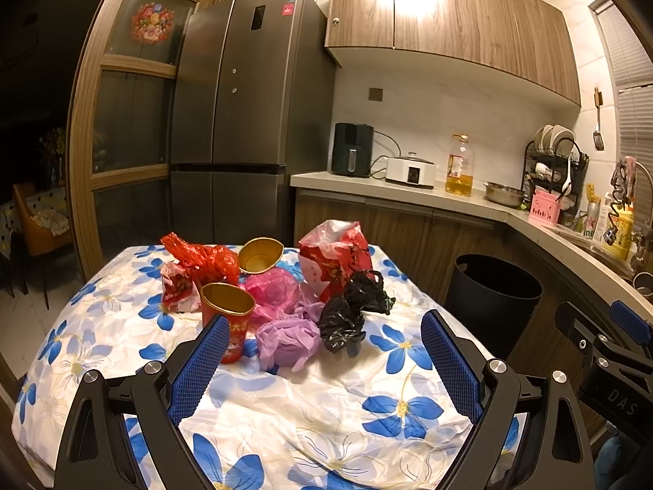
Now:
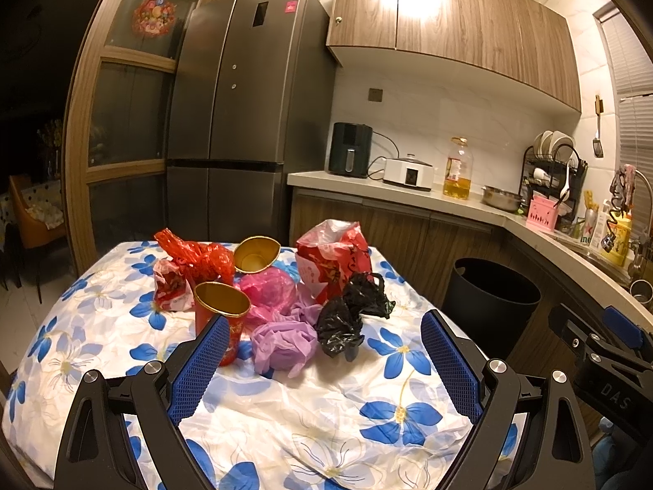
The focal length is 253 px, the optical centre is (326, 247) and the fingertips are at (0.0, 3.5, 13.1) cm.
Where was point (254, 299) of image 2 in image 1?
[259, 298]
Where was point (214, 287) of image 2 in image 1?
[219, 288]
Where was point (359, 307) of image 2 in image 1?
[360, 304]
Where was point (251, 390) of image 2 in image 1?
[256, 385]
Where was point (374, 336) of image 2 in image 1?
[376, 332]
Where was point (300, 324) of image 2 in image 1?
[303, 321]
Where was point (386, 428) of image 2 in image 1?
[387, 422]
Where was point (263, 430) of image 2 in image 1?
[268, 424]
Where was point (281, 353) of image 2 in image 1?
[285, 349]
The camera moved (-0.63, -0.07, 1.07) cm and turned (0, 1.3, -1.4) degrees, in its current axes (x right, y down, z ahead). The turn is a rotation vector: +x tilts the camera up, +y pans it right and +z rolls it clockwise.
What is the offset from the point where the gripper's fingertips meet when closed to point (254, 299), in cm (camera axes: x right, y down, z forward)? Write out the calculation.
In image 1: (259, 298)
Lens distortion: small
Without the rotation = (259, 298) rotated by (0, -1.3, 1.4) degrees = (252, 297)
Disparity in x = 252 - 254 = -2 px, too small to triangulate
Estimated depth ≈ 33.3 cm
Right of the camera ≈ -9.8 cm
Down from the camera ≈ 7.0 cm
From the fingertips = (right, down, depth) - fingertips = (-9.8, 7.0, 33.3) - (0.0, 3.5, 13.1) = (-9.8, 3.5, 20.2) cm
Would closing now pinch that exact spot? no
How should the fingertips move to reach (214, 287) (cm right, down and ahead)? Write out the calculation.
In image 1: (219, 288)
Lens distortion: small
Without the rotation = (219, 288) rotated by (0, -1.3, 1.4) degrees = (211, 286)
Disparity in x = 211 - 214 = -3 px, too small to triangulate
Estimated depth ≈ 29.3 cm
Right of the camera ≈ -14.0 cm
Down from the camera ≈ 5.0 cm
From the fingertips = (right, down, depth) - fingertips = (-14.0, 5.0, 29.3) - (0.0, 3.5, 13.1) = (-14.0, 1.5, 16.2) cm
Would closing now pinch that exact spot? no
